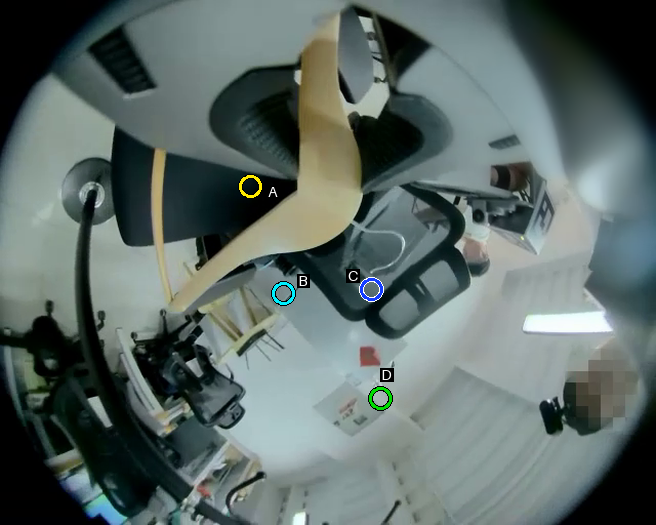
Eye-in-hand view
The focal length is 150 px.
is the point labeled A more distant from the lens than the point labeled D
No.
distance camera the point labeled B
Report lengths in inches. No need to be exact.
44
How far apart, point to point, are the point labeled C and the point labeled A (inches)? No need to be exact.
20
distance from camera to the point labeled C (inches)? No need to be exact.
20
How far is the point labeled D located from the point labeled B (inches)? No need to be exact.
56
